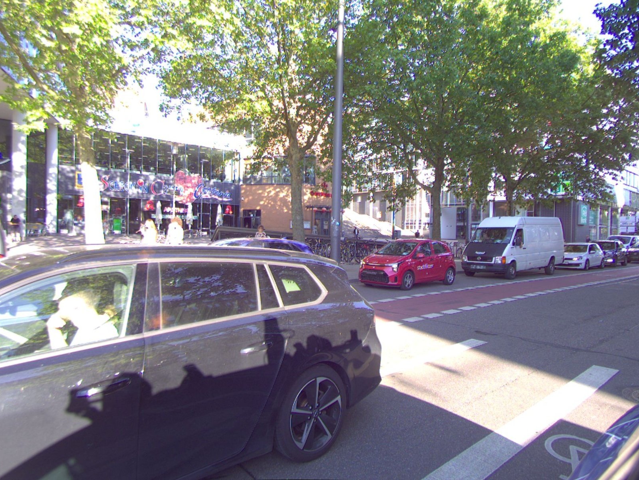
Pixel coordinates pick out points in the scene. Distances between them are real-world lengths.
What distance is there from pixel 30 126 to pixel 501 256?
1614cm

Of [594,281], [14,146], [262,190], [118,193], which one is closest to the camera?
[594,281]

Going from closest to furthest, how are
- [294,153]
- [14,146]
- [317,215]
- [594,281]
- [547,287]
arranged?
[547,287], [594,281], [294,153], [14,146], [317,215]

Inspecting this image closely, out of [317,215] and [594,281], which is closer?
[594,281]

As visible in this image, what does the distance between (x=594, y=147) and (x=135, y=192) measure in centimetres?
3778

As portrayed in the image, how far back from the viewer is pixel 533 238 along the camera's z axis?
16962 millimetres

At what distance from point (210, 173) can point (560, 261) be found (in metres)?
34.7

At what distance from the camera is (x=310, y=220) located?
45.2m

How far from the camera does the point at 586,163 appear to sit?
28.7m

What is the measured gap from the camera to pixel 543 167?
115 ft

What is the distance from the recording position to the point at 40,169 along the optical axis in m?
33.2

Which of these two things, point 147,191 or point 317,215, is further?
point 317,215

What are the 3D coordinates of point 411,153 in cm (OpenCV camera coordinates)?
(632, -576, 2776)

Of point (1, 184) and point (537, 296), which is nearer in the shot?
point (537, 296)

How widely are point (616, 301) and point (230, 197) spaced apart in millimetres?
39825

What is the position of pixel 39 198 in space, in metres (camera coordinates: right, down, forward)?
(-24.39, -3.48, 33.23)

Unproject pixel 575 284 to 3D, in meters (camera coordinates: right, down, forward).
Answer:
(8.41, 1.41, 13.57)

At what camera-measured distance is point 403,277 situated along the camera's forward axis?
11.6 metres

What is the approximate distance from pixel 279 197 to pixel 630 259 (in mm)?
31111

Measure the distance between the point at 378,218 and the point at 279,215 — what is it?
38.5 m

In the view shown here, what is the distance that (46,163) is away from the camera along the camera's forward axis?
107 ft

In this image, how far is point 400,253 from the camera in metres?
12.1

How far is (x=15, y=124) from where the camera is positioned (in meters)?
10.3
